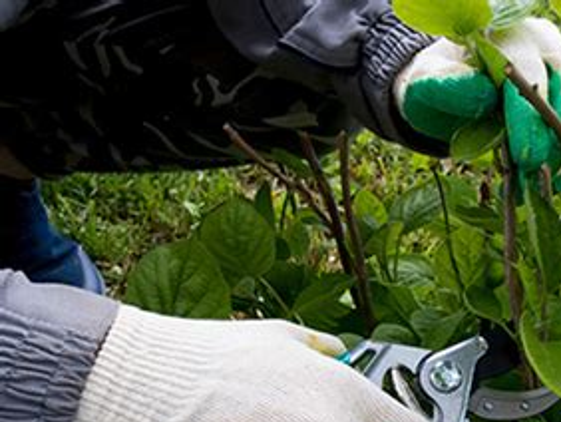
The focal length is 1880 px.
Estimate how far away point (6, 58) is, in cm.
134.5
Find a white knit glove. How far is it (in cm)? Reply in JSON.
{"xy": [476, 96], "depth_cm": 93.9}
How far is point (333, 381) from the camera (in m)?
0.912
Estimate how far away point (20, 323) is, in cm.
90.3
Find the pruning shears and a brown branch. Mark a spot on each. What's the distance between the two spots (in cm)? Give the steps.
Pruning shears: pixel (450, 381), depth ≈ 93.5 cm
Brown branch: pixel (355, 233), depth ≈ 102.5 cm
Difference in the image plane ≈ 9.2 cm
Depth difference = 102.5 - 93.5 = 9.0 cm
Total distance = √(difference in the image plane² + depth difference²) = √(9.2² + 9.0²) = 12.9 cm
